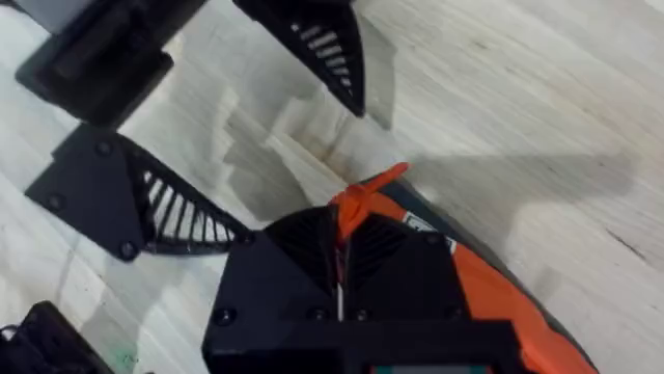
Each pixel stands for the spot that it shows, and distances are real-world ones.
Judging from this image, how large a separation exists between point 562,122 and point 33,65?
30.6 centimetres

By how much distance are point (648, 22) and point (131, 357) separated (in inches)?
19.94

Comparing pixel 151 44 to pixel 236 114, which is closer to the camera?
pixel 151 44

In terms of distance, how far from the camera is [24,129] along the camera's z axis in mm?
399

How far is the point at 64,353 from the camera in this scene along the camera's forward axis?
1.208 feet

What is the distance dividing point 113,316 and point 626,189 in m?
0.448

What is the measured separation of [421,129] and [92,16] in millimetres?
223

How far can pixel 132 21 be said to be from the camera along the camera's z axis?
157 mm

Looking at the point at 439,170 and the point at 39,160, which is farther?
the point at 39,160

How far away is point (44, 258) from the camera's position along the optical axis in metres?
0.390

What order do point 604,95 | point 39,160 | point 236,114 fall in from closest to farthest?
point 604,95 < point 236,114 < point 39,160

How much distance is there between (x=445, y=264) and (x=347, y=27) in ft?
0.426

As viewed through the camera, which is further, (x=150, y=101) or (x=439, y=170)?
(x=150, y=101)

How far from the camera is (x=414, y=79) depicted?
0.986 feet

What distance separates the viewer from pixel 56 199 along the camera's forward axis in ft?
0.520

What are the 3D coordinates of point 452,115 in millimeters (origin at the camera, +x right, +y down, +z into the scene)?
(90, -51, 293)

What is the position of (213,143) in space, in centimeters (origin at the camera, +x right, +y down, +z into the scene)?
(-11.2, -3.4, 34.4)

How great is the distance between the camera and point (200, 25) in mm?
349

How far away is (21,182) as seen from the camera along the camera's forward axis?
0.399 meters

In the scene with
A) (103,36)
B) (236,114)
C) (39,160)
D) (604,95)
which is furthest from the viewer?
(39,160)

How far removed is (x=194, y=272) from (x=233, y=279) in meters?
0.225

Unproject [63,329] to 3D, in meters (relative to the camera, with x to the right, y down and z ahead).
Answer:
(-0.268, 0.146, 0.373)

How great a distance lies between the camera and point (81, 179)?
0.531 feet
